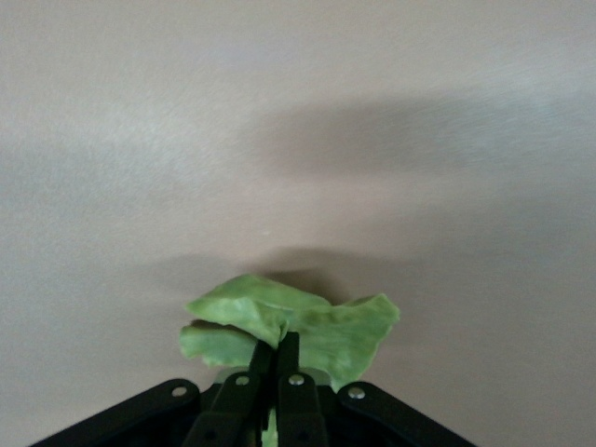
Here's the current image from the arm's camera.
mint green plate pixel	no mint green plate in view
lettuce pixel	(x=307, y=326)
